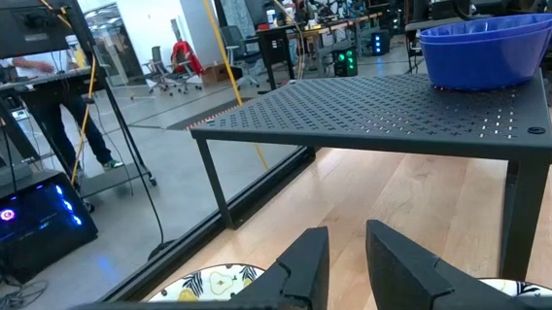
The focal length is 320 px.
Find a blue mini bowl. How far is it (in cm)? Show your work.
Location: (493, 64)
Opposite edges: (489, 40), (495, 88)
Size in pixels = √((495 − 489)² + (88 − 40)²) = 48 px
True size ≈ 4.3 cm
Distance from the camera = focal length × true size ÷ size in pixels = 320 × 4.3 ÷ 48 = 28.7 cm
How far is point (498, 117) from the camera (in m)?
0.229
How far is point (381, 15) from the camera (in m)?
3.669
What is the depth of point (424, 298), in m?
0.061
